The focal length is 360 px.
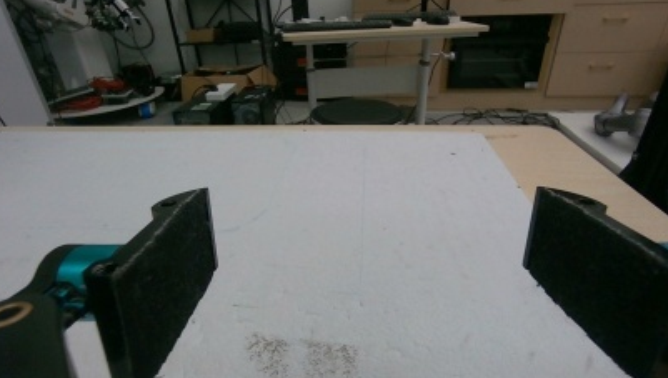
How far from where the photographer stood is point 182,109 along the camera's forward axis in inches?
64.35

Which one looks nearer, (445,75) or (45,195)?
(45,195)

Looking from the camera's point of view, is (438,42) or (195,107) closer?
(195,107)

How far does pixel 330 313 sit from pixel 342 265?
1.61 inches

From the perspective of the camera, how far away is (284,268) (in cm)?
23.0

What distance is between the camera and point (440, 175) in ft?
1.114

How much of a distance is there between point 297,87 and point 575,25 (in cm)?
198.3

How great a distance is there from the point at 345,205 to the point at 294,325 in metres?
0.125

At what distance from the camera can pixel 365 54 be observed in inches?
101.98

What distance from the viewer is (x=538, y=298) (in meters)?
0.201

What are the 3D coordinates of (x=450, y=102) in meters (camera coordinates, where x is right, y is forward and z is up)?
(0.894, 2.785, 0.664)

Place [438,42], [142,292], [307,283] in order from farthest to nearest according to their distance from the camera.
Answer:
[438,42]
[307,283]
[142,292]

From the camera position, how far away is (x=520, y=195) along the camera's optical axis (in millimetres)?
303

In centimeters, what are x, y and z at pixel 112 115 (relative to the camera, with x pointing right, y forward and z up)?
(-171.1, 276.8, 56.6)

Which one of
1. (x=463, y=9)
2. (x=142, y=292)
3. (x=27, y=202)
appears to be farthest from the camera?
(x=463, y=9)

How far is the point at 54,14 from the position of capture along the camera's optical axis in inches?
92.83

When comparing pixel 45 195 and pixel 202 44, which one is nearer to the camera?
pixel 45 195

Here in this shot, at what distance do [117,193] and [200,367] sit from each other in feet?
0.728

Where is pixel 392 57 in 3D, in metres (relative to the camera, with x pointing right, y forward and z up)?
(0.413, 2.577, 0.935)

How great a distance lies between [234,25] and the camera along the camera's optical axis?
3.096 metres

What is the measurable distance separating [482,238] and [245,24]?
130.15 inches

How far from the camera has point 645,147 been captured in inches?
41.22

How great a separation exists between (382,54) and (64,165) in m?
2.459
